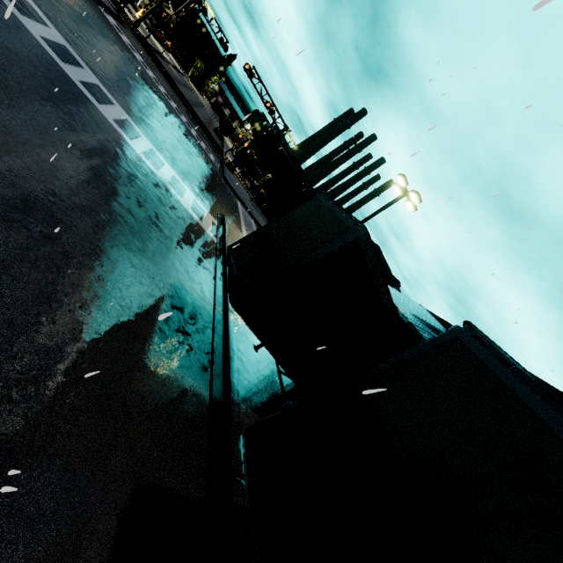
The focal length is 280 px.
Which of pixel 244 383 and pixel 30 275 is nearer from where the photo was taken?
pixel 30 275

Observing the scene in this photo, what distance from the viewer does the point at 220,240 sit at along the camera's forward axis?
13.9m

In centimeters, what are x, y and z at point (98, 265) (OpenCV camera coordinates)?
(-357, -32, 551)

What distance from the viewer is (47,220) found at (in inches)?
198

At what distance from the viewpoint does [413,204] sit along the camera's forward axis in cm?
1670

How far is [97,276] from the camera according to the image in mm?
5293

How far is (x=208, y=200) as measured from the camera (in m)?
16.9

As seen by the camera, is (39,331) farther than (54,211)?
No

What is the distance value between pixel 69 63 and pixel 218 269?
8955 mm

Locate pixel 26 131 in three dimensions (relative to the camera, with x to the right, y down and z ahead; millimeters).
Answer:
(-5329, -3139, 5891)

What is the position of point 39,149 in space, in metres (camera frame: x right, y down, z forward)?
(-5.08, -2.76, 5.90)

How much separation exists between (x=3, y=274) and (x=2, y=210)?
4.12ft

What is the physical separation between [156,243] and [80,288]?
3.52 meters

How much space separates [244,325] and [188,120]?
28.8 meters

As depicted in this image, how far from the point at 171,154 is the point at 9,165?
11745 mm

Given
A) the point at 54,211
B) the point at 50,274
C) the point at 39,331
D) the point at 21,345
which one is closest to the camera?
the point at 21,345

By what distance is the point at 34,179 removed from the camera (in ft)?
17.4

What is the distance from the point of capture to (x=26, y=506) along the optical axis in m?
2.73

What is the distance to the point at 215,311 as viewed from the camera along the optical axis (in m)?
8.80

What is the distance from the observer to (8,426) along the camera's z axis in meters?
2.95

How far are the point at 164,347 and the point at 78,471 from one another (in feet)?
8.84

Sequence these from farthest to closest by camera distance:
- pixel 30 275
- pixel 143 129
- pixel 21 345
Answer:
pixel 143 129
pixel 30 275
pixel 21 345

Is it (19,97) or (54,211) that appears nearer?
(54,211)
